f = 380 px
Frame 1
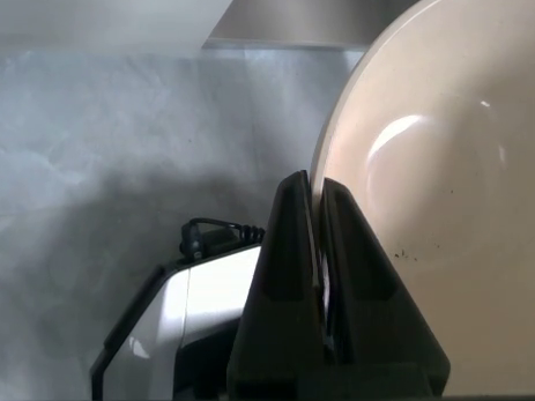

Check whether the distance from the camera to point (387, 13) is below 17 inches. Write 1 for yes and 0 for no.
0

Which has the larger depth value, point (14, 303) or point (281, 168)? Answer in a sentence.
That's point (281, 168).

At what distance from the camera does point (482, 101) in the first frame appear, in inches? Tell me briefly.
6.0 inches.

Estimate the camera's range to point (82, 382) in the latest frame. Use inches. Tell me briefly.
Roughly 25.4 inches.

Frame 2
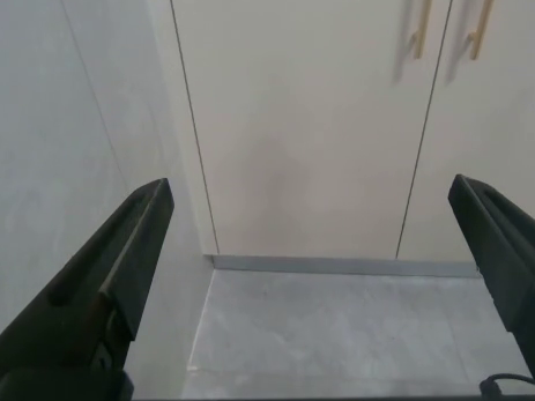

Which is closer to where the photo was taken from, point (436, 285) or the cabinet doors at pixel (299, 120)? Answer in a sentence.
The cabinet doors at pixel (299, 120) sit closer.

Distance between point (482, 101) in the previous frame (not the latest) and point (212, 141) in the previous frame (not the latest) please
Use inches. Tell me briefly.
Best guess: 23.8 inches.

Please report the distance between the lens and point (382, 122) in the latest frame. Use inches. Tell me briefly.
Roughly 24.3 inches.

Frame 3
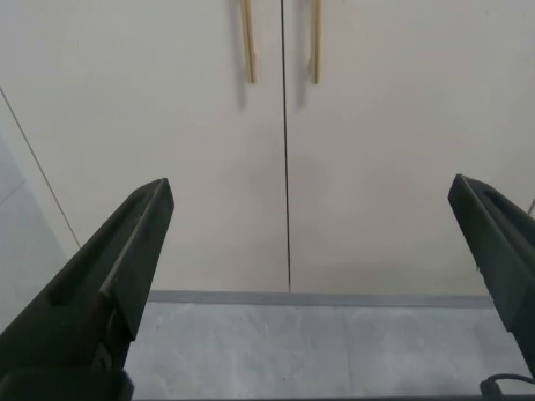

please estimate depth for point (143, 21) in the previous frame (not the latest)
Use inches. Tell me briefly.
21.0 inches or so.

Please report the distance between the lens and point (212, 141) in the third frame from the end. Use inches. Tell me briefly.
28.4 inches or so.

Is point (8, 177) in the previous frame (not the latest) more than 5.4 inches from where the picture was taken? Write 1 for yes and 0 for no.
1

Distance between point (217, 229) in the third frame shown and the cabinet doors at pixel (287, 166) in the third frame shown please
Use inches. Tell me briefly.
6.8 inches or so.

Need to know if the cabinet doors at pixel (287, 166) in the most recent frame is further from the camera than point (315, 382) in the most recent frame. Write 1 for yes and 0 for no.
0

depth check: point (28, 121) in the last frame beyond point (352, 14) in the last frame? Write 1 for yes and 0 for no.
1

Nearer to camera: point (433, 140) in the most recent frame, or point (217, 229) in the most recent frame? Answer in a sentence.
Point (433, 140) in the most recent frame is closer to the camera.

